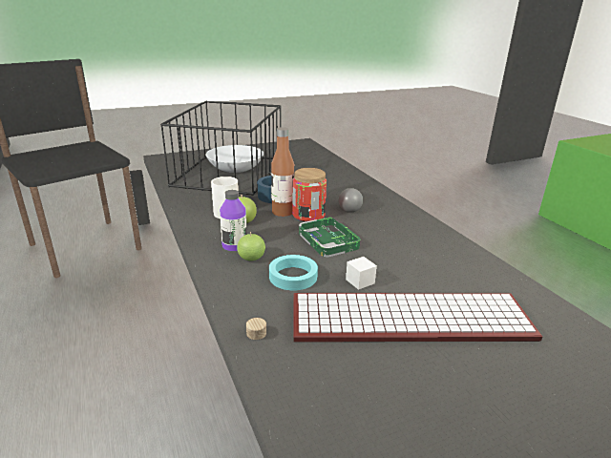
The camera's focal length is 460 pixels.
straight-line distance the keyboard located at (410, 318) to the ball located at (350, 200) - 0.466 m
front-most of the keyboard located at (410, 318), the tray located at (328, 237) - the keyboard
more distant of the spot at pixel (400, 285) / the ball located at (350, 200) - the ball located at (350, 200)
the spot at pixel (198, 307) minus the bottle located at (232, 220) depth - 0.833 m
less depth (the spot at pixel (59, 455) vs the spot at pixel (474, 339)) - the spot at pixel (474, 339)
